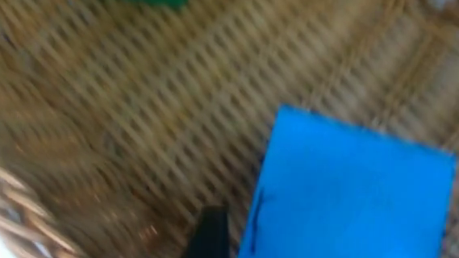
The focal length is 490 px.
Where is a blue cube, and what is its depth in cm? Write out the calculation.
Position in the image: (346, 204)
Edges: (254, 195), (439, 247)
Span in the image = sqrt((439 - 254)**2 + (247 - 195)**2) = 192 px
True span ~ 4.8 cm
Distance from the camera = focal length * true span / span in the image = 490 * 4.8 / 192 = 12.2 cm
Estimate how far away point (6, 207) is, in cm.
13.9
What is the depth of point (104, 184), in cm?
17.9
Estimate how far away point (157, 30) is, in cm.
21.0
